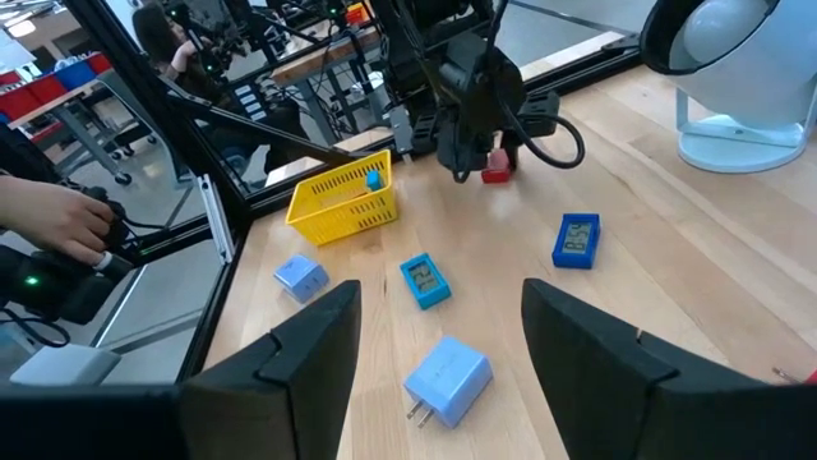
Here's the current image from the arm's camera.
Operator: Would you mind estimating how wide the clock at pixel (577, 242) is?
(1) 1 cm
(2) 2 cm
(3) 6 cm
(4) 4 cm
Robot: 4
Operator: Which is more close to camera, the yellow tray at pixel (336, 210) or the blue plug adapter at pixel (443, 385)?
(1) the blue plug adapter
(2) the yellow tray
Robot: 1
